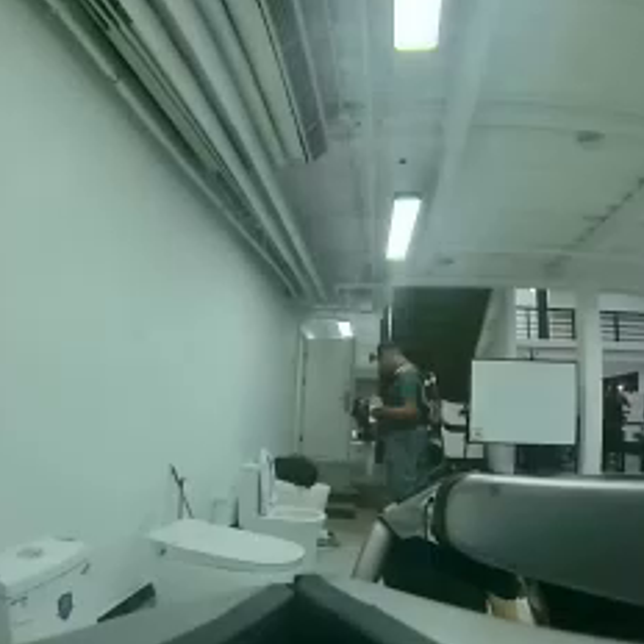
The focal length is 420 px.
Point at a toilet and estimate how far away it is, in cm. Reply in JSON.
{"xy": [201, 562], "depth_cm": 149.1}
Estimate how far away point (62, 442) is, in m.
1.309
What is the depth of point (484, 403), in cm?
321.4
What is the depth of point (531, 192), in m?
2.426
